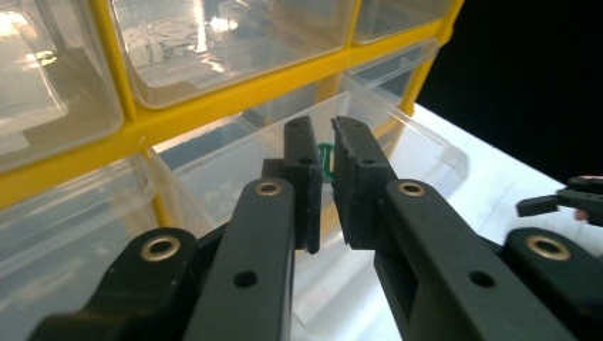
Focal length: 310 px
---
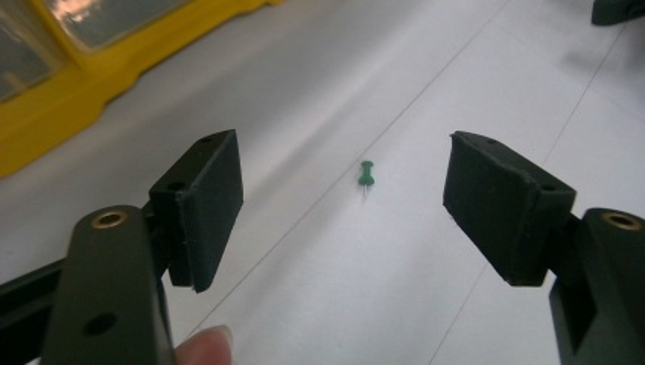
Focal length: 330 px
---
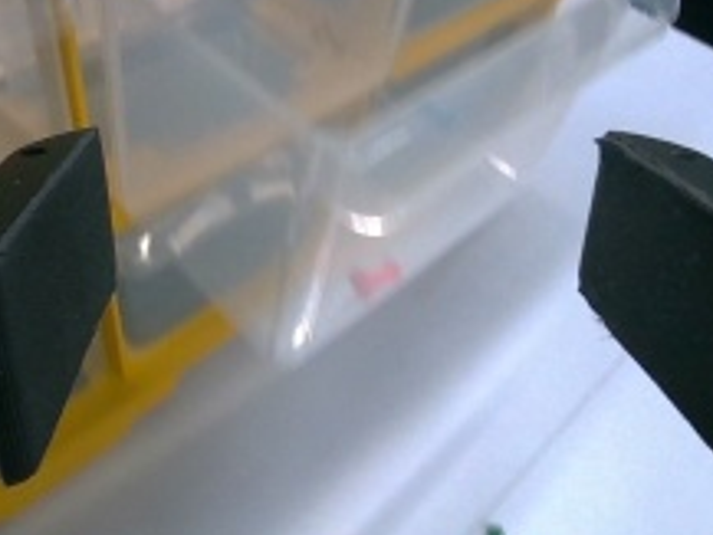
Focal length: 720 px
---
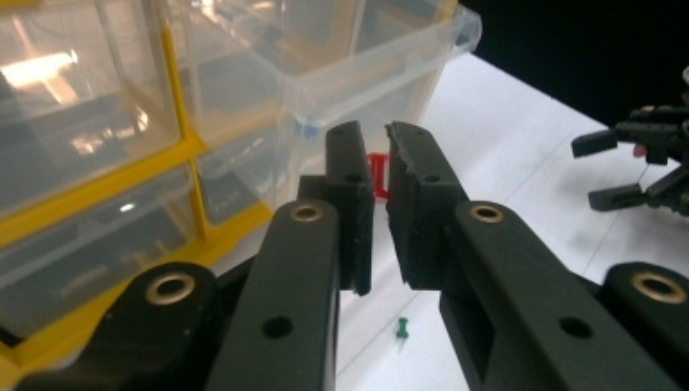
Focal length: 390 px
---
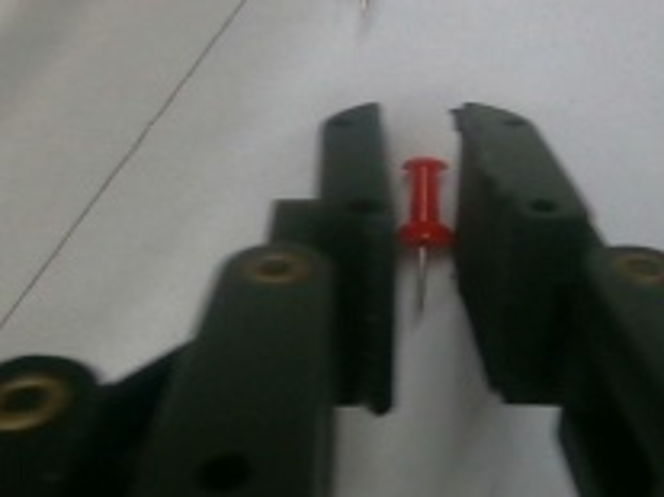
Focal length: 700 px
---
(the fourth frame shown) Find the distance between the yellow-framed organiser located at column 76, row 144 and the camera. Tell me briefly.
That's 17.1cm.

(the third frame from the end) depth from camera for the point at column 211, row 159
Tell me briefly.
14.6cm.

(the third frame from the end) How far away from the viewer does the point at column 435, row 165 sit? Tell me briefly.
Depth: 12.9cm.

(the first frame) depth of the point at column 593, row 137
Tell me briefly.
About 73.1cm.

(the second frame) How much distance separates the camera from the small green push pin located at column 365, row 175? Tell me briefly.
Estimated at 18.7cm.

